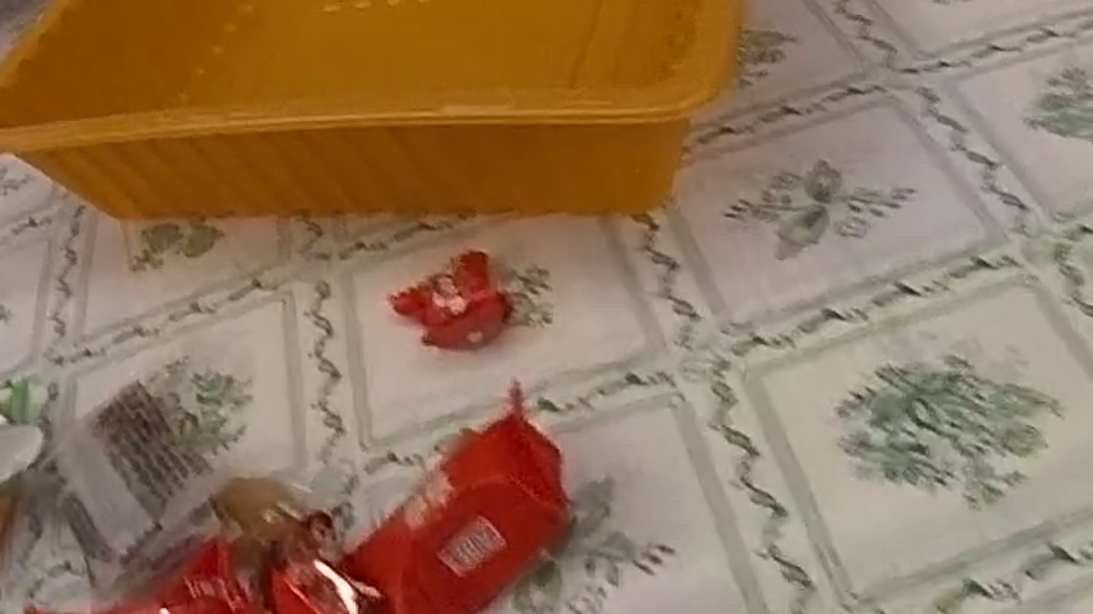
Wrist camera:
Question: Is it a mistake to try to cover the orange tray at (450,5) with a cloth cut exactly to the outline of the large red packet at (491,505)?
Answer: yes

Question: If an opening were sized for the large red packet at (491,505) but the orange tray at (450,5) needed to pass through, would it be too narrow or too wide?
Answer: too narrow

